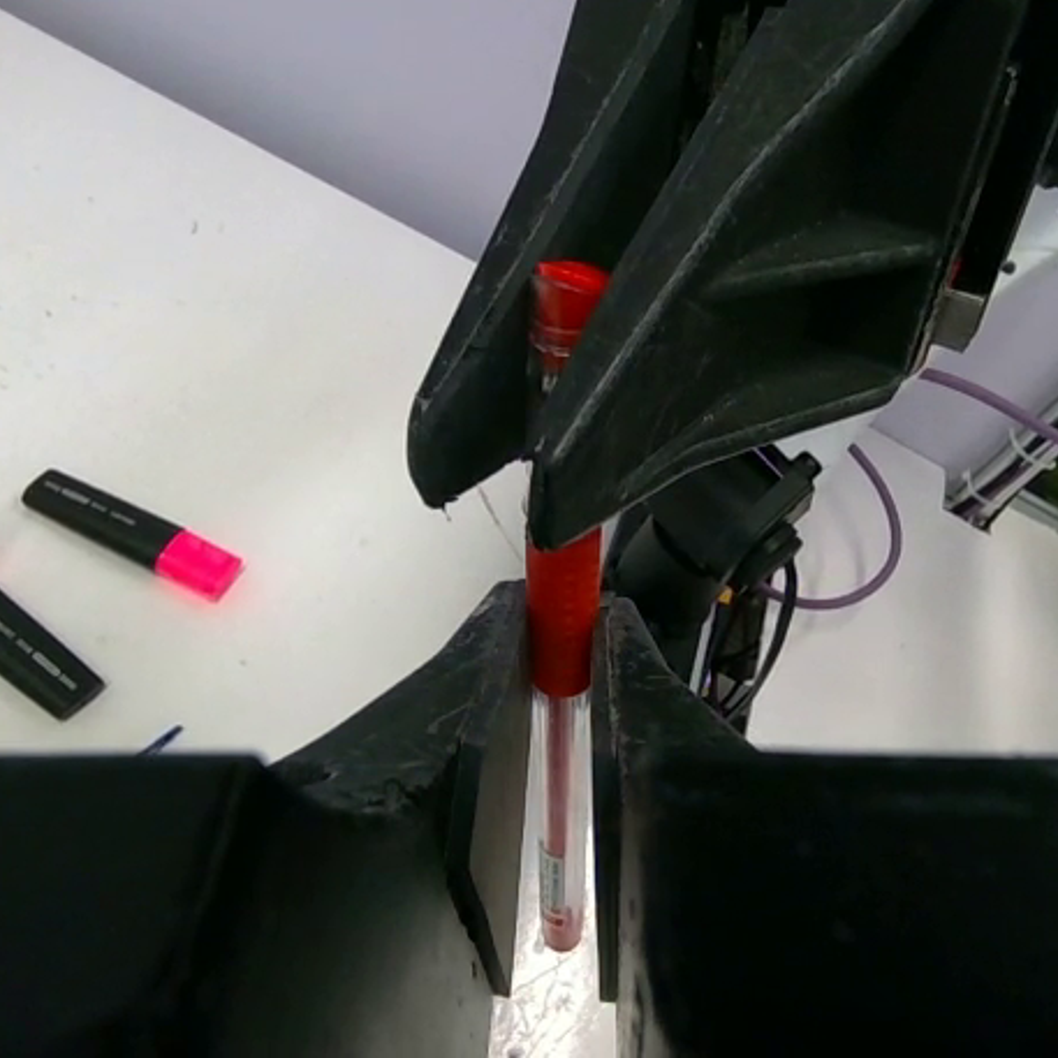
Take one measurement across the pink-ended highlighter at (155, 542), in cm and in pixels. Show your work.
Actual size ≈ 10.6 cm
Endpoints: (34, 482), (233, 581)
Size in pixels = √((233 - 34)² + (581 - 482)²) = 222 px
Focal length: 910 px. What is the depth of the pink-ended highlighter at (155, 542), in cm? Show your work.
Distance = focal length · actual size / size in pixels = 910 · 10.6 / 222 = 43.5 cm
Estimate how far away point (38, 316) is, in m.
0.516
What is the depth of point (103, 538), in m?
0.438
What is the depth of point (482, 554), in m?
0.539
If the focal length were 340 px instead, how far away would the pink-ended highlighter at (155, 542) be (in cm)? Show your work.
Distance = focal length · actual size / size in pixels = 340 · 10.6 / 222 = 16.2 cm
